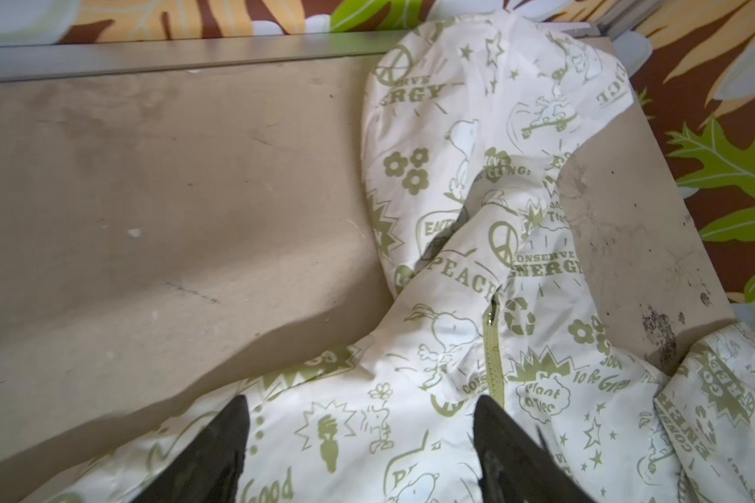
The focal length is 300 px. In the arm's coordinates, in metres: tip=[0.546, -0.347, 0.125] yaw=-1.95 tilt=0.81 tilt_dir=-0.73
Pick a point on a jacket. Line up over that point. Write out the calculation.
Jacket: at (444, 351)
Going straight down, the gripper lands at: (315, 381)
Error right in the image ≈ 0.069 m
Error up in the image ≈ 0.014 m
Image right, in the arm's axes = (cos(yaw), sin(yaw)) = (cos(-1.95), sin(-1.95)) = (-0.370, -0.929)
Image up, in the arm's axes = (-sin(yaw), cos(yaw)) = (0.929, -0.370)
Move = error right × image right + error up × image up = 0.069 × (-0.370, -0.929) + 0.014 × (0.929, -0.370) = (-0.013, -0.069) m
Goal = tip + move = (0.546, -0.347) + (-0.013, -0.069) = (0.533, -0.416) m
Distance to move = √((-0.013)² + (-0.069)²) = 0.070 m
Lined up to begin with (within 0.02 m)? 0.070 ≥ 0.02, so no
